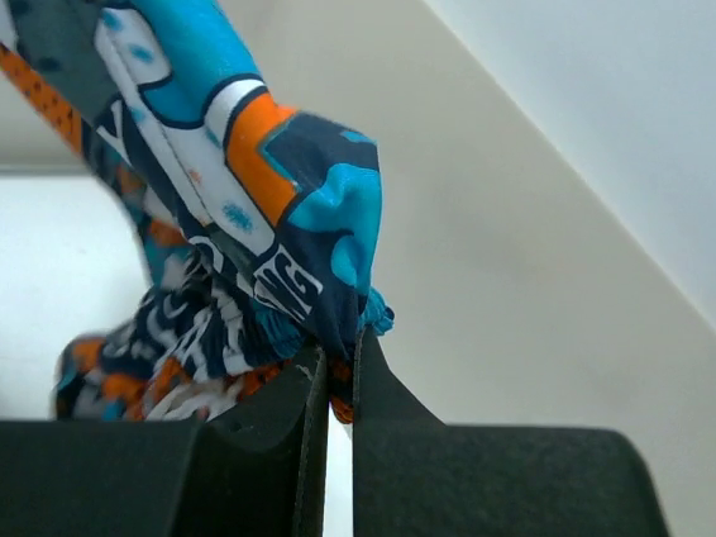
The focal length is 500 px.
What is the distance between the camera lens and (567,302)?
1.907 ft

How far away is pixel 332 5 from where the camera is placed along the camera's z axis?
0.75 meters

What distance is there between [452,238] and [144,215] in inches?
21.04

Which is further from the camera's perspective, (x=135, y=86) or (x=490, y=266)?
(x=490, y=266)

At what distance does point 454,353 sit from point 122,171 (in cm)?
59.6

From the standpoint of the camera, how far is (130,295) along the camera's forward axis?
78.2cm

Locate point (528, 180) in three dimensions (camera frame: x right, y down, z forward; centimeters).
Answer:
(20.3, -10.5, 59.0)

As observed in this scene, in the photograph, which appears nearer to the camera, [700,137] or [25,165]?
[700,137]

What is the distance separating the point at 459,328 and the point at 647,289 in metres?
0.24

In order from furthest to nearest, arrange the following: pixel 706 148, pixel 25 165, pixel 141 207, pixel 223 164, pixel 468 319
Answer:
pixel 25 165
pixel 468 319
pixel 706 148
pixel 141 207
pixel 223 164

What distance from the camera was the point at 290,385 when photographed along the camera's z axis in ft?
0.32

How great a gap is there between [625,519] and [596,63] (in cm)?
60.7

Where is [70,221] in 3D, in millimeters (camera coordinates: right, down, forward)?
(-465, -77, 802)

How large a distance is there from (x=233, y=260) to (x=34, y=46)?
9.3cm

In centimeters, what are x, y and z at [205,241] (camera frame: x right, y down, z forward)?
(-4.5, -0.8, 14.7)

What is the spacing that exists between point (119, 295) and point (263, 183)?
73.4 cm

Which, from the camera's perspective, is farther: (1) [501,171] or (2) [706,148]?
(1) [501,171]

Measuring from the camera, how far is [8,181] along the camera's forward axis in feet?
2.58

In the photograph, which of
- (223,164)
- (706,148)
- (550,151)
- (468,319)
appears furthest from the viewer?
(468,319)

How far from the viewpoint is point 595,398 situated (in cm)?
57.7

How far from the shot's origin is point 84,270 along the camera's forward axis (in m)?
0.76

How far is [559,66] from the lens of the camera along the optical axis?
557 millimetres

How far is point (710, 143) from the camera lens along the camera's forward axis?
0.47 meters
